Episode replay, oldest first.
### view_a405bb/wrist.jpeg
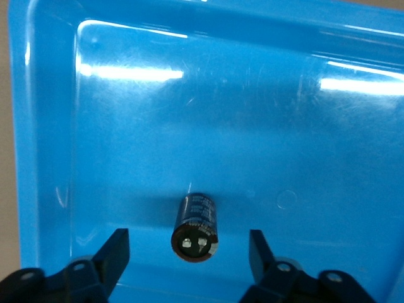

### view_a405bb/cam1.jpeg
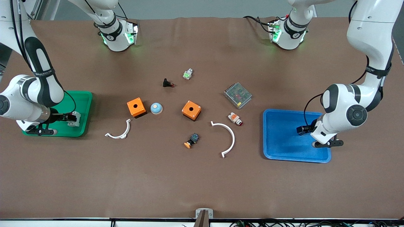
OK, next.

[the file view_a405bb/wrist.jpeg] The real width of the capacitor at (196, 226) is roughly 2.8 centimeters.
